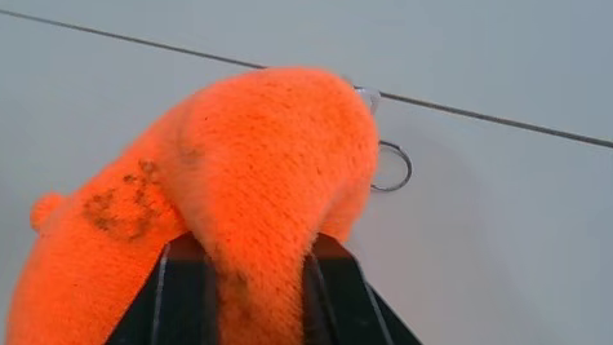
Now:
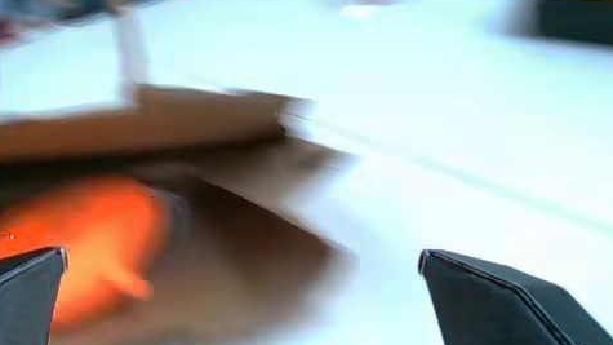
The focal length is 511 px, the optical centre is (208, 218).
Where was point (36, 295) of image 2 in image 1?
on the gripper
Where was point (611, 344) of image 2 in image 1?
on the gripper
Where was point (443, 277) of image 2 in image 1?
on the gripper
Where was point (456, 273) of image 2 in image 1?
on the gripper
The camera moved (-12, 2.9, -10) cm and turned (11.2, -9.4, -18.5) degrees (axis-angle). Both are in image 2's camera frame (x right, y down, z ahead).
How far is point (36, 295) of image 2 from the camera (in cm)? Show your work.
Match in image 1: it moves with the camera, so can't triangulate
Depth ~ 8.8 cm
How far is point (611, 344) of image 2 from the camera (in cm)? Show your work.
Match in image 1: it moves with the camera, so can't triangulate
Depth ~ 6.3 cm
